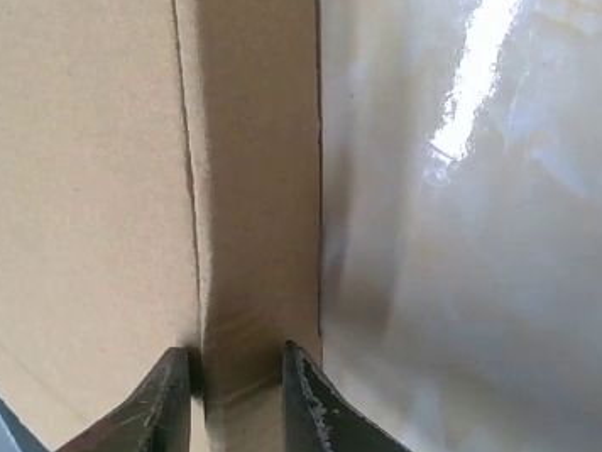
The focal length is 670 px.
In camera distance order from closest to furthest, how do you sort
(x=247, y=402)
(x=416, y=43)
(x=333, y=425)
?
1. (x=333, y=425)
2. (x=416, y=43)
3. (x=247, y=402)

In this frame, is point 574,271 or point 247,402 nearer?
point 574,271

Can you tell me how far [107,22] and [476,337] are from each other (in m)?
0.094

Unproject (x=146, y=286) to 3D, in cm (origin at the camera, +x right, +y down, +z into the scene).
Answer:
(-3.5, 1.4, 14.8)

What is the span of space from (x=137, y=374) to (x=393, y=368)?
65mm

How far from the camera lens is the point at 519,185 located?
0.110 m

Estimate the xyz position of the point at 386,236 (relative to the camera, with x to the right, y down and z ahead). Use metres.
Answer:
(0.017, 0.002, 0.134)

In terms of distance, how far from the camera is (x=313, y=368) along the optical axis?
0.418ft

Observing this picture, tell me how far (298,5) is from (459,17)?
33mm

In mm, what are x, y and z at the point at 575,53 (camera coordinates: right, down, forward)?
(39, -24, 98)

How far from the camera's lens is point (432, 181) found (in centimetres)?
12.3

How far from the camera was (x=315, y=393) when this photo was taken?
0.112 metres

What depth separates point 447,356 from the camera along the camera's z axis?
13.0cm

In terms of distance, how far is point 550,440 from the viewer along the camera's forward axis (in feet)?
0.385

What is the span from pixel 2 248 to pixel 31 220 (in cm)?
3.3

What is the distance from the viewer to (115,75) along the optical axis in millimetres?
134

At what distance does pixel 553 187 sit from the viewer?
0.106m

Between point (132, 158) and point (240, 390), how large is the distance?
5.5cm

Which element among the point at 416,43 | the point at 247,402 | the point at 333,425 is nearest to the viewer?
the point at 333,425

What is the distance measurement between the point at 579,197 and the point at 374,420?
2.87 inches

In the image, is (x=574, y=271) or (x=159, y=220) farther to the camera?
(x=159, y=220)

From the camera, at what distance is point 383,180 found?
0.131 meters

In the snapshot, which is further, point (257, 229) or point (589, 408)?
point (257, 229)
